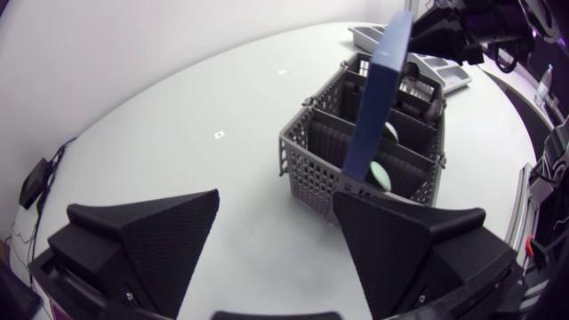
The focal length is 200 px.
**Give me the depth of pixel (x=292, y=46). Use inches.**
22.8

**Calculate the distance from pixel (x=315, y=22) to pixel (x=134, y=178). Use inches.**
33.2

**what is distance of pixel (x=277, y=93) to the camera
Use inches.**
16.5

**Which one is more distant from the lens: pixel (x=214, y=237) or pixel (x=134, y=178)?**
pixel (x=134, y=178)

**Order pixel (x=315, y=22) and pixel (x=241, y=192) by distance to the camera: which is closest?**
pixel (x=241, y=192)

